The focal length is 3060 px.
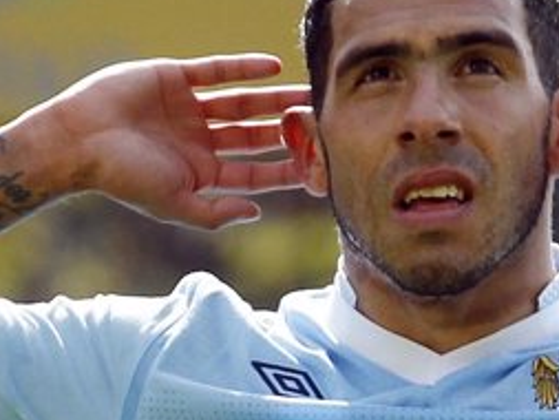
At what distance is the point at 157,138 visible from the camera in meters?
4.81

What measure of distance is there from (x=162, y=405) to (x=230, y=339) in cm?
16

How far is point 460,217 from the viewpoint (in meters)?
4.37

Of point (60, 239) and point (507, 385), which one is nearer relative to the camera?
point (507, 385)

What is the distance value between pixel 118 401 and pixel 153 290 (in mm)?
13014

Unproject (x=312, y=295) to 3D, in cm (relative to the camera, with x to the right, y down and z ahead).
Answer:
(5, 13, 477)

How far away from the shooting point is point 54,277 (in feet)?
57.7

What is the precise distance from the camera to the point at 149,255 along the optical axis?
1775 centimetres

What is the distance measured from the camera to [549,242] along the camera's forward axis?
15.0 ft

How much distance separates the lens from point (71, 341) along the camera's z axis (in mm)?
4568

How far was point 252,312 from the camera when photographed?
468cm

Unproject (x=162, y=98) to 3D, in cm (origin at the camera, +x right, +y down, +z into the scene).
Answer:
(-18, -18, 484)

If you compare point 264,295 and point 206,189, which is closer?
point 206,189

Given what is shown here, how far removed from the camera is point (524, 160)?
14.5 feet

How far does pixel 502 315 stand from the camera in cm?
454

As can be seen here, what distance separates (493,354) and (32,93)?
1351 cm

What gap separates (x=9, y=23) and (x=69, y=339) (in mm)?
13449

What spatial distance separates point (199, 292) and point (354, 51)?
447 mm

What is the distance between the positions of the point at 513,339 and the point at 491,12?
481 mm

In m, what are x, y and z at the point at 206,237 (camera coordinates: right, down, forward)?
(-0.42, 0.16, 17.55)

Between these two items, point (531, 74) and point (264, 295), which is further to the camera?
point (264, 295)
